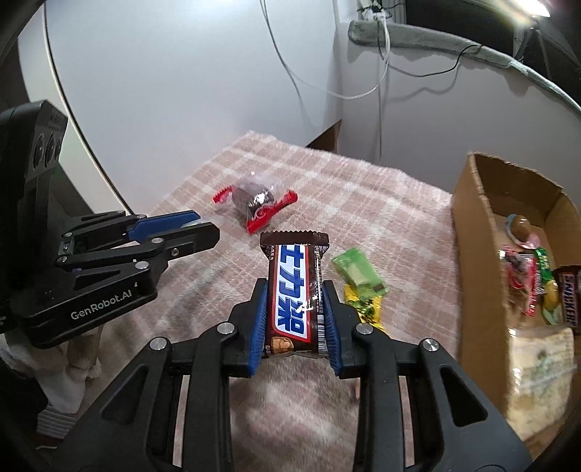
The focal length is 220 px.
Compute the depth of the brown chocolate bar seen at (294, 289) in camera coordinates. Reply in plain English.
Answer: From where the picture was taken, the brown chocolate bar seen at (294, 289) is about 10.6cm away.
Based on this photo, what's the distance between the green packet seen at (357, 272) and the brown chocolate bar seen at (294, 289)? Reply in plain English.
Answer: distance from the green packet seen at (357, 272) to the brown chocolate bar seen at (294, 289) is roughly 7.2cm
From the camera, how far is the open cardboard box seen at (472, 232)? Reply in plain English.
Answer: In this image, the depth of the open cardboard box seen at (472, 232) is roughly 12.9cm.
I'm wondering how far the open cardboard box seen at (472, 232) is from pixel (286, 245). Reply in plain English.
Answer: The Euclidean distance from pixel (286, 245) to the open cardboard box seen at (472, 232) measures 14.0cm.
Work out which of pixel (455, 110) and the green packet seen at (357, 272) is closer to the camera. Reply in plain English.
Answer: Between pixel (455, 110) and the green packet seen at (357, 272), the one that comes first in depth is the green packet seen at (357, 272).
